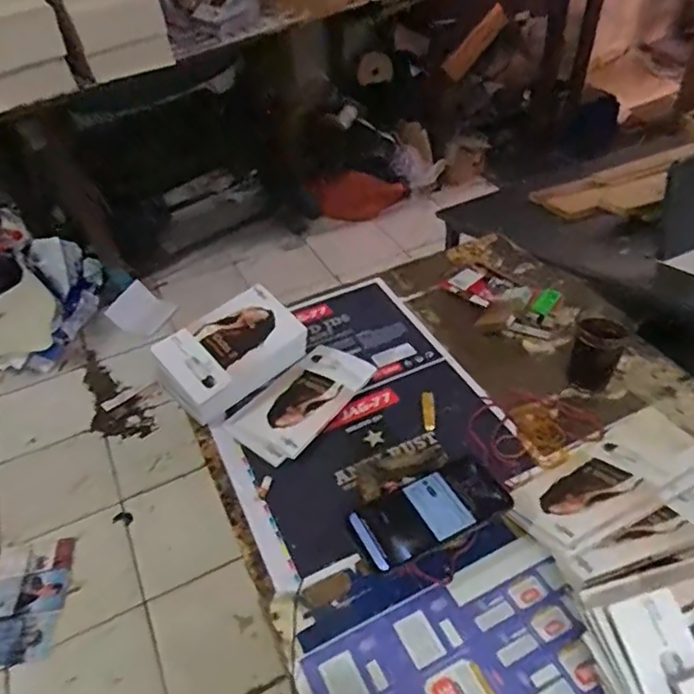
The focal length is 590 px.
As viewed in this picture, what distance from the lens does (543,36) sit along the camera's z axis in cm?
237.8

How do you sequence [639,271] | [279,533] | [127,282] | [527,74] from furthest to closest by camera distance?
[527,74]
[127,282]
[639,271]
[279,533]

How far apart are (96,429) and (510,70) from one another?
210.2 centimetres

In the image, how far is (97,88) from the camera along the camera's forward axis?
173.8cm

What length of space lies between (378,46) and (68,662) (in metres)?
2.120

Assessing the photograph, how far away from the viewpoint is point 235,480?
0.694 meters

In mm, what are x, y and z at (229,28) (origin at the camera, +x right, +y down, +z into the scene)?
(-353, -953, 1776)

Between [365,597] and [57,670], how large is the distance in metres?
1.033

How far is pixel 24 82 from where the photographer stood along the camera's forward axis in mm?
1572

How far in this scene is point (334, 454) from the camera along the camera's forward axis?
709 millimetres

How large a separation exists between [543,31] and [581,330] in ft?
6.855

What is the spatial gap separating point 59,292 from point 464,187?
1.605 metres

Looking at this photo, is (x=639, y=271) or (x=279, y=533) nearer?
(x=279, y=533)

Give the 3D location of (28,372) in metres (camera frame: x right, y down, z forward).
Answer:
(-1.076, 0.086, 1.989)

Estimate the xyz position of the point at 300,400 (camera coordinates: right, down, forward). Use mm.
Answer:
(-59, 69, 759)

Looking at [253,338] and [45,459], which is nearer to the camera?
[253,338]

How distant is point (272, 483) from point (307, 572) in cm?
11.9

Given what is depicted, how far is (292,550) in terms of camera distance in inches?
24.66

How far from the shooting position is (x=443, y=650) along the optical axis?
1.783ft

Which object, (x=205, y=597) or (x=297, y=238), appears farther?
(x=297, y=238)

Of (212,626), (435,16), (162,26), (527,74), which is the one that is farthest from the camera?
(527,74)

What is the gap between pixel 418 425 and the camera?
743 millimetres

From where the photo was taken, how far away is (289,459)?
2.310 ft
